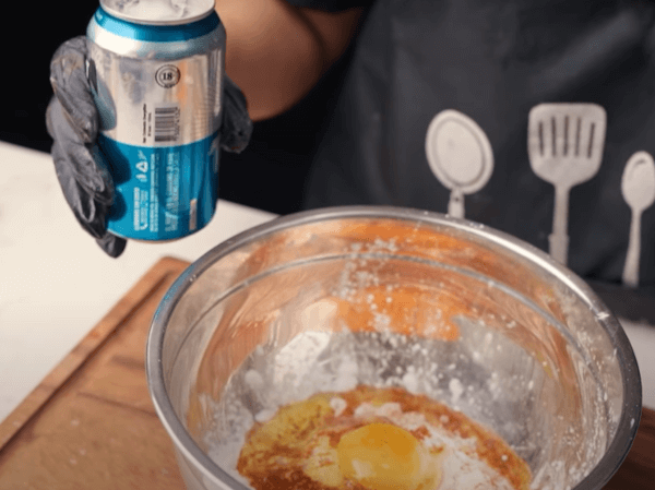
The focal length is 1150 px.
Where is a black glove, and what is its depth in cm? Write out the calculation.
Pixel: (83, 136)
Edge pixels: (52, 145), (251, 128)
Size in the image = √((251 - 52)² + (145 - 128)²) = 200 px
Real size ≈ 10.3 cm
Distance = focal length × real size / size in the image = 1150 × 10.3 / 200 = 59.2 cm
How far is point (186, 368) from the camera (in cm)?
57.9
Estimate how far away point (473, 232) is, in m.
0.614
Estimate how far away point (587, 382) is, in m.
0.576
